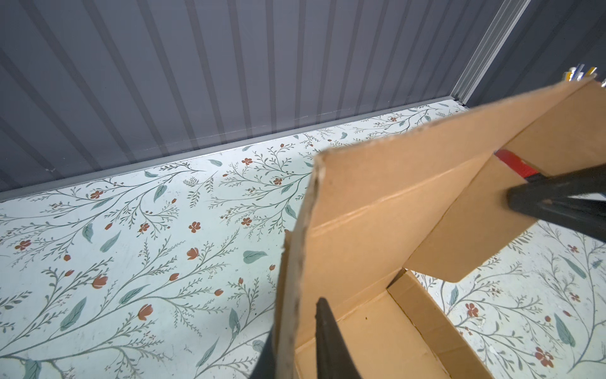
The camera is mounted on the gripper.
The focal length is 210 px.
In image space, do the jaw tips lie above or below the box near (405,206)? below
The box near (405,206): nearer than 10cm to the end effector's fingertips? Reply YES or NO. YES
